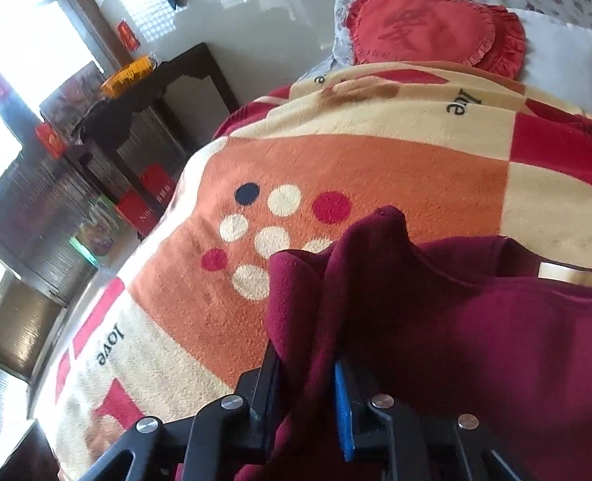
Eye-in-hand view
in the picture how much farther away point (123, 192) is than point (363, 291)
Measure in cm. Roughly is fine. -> Just about 168 cm.
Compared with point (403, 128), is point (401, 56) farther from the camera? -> Yes.
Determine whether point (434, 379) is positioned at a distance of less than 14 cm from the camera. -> Yes.
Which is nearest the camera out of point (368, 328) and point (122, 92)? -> Point (368, 328) is closer.
